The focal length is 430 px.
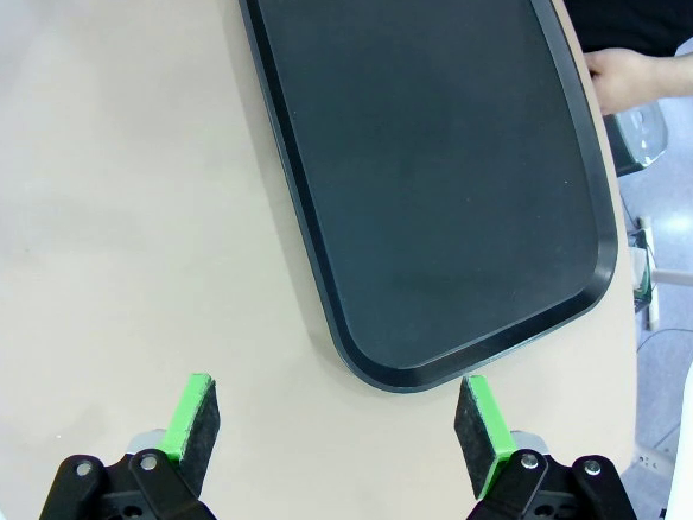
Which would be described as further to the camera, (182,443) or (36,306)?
(36,306)

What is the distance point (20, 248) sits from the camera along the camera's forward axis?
0.221m

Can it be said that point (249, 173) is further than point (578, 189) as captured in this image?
No

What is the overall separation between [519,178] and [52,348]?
0.356 m

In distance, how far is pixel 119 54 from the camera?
23.1 centimetres

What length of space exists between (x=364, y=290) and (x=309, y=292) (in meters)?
0.037

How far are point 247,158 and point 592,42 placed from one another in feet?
1.385

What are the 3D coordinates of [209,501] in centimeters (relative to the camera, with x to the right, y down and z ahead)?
(-9.8, 17.3, 26.1)

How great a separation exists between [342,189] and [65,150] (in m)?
0.185

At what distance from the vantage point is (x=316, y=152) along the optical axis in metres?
0.266

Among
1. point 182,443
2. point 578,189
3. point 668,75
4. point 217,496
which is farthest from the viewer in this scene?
point 668,75

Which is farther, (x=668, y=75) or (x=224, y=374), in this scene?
(x=668, y=75)

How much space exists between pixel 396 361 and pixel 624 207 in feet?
5.229

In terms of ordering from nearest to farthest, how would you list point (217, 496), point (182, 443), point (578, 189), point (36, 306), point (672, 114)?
point (182, 443) < point (36, 306) < point (217, 496) < point (578, 189) < point (672, 114)

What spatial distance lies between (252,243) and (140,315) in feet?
0.279

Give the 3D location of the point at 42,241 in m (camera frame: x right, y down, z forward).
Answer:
(-0.195, -0.012, 0.226)

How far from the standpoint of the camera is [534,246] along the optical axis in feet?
1.031

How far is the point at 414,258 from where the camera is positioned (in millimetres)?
287

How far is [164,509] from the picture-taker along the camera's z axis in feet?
0.234

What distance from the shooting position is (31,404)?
0.741 ft

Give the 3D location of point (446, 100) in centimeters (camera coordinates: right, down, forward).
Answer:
(7.3, -11.5, 28.9)

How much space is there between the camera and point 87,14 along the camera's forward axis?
22.1 cm

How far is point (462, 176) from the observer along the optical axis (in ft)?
0.965
